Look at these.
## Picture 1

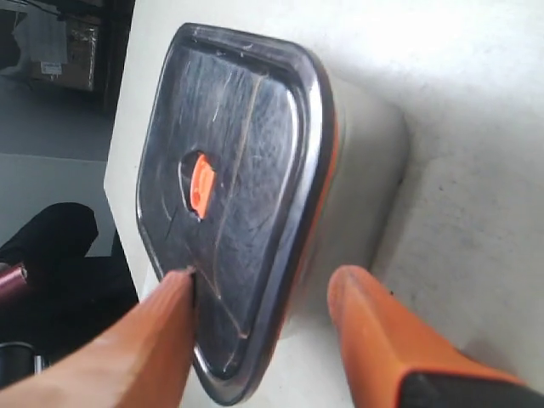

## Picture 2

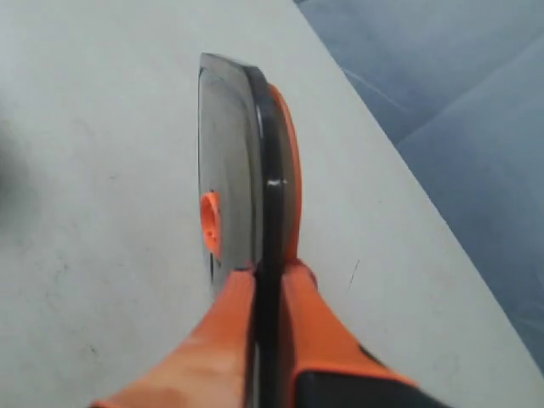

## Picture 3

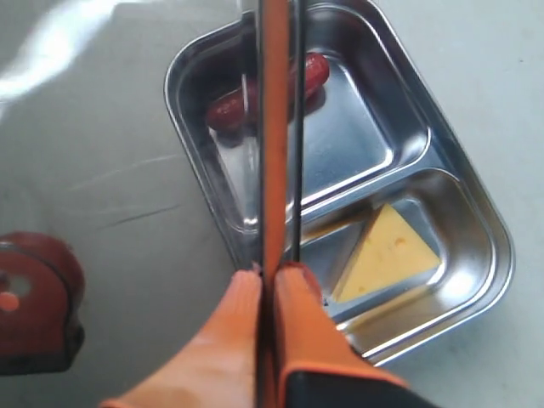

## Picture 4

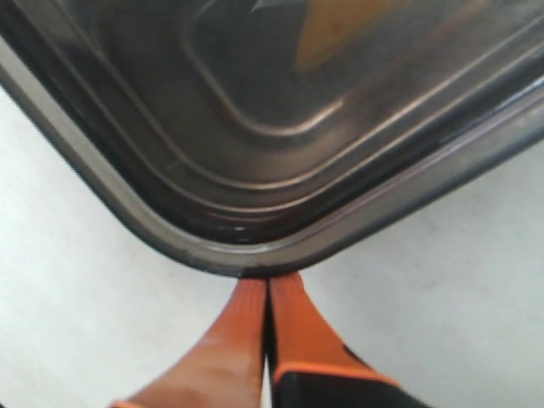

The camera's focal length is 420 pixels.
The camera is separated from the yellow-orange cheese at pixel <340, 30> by 0.159 m.
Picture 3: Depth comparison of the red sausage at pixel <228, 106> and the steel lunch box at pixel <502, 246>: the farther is the red sausage.
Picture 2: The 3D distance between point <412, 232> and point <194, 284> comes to 0.234 m.
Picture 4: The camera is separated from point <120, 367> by 0.213 m.
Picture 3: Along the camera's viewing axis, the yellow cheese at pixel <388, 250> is 0.272 m out.
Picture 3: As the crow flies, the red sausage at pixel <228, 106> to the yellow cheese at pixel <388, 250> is 0.148 m.
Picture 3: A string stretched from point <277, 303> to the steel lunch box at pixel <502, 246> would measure 0.191 m.
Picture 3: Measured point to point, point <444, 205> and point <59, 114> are 0.287 m apart.
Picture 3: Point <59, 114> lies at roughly 0.321 m from the camera.
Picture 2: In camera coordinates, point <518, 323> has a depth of 0.501 m.
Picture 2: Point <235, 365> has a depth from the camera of 0.070 m.
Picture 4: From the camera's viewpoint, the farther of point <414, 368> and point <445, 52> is point <414, 368>.
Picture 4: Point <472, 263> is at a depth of 0.168 m.
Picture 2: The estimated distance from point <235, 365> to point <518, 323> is 0.540 m.
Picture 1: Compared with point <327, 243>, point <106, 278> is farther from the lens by 0.782 m.
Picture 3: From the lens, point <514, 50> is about 0.329 m away.
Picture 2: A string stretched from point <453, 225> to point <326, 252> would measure 0.222 m.
